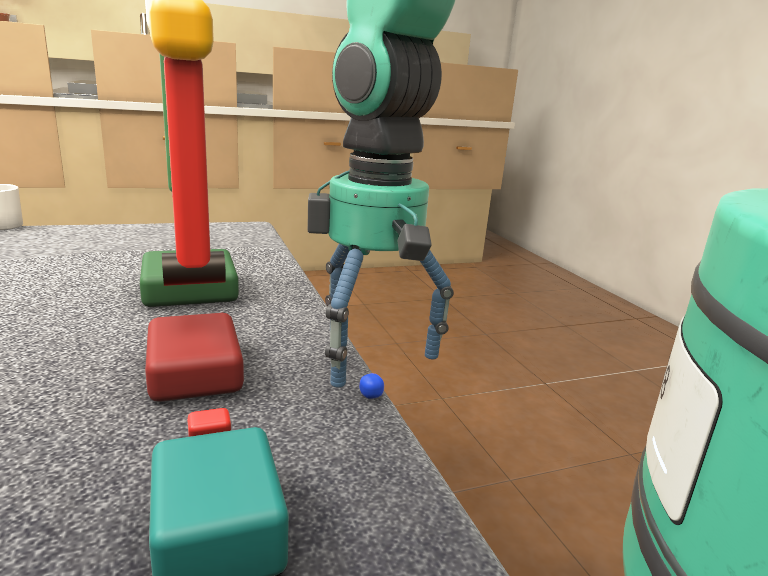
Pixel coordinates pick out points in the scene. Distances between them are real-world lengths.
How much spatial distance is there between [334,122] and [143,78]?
93.8 centimetres

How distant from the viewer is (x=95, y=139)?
2565 mm

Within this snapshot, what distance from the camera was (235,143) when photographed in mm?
2783

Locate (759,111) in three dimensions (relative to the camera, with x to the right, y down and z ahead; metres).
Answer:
(1.606, -0.755, 2.338)

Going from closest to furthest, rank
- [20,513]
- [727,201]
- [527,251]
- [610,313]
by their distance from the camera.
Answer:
[727,201], [20,513], [610,313], [527,251]

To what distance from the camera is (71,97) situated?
2.490m

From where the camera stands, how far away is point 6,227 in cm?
110.7

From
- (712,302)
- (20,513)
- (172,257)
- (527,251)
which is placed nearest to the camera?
(712,302)

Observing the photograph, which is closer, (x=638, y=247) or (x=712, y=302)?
(x=712, y=302)

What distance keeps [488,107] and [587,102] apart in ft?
2.040

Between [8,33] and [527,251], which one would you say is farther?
[527,251]

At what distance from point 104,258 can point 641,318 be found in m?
2.635

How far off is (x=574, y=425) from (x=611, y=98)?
6.825 ft

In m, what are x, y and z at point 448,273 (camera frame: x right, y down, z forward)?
(0.391, -0.088, 3.317)

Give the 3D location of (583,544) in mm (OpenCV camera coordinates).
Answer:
(505, 649, 1384)

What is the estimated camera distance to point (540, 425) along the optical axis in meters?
1.867

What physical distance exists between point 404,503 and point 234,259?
69.1cm

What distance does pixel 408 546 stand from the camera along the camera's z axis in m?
0.426

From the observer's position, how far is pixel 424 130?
3.114m

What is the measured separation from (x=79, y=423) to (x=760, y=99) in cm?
277.9

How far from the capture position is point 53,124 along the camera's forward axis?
8.141 feet

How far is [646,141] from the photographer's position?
9.518ft

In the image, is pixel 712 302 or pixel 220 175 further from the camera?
pixel 220 175
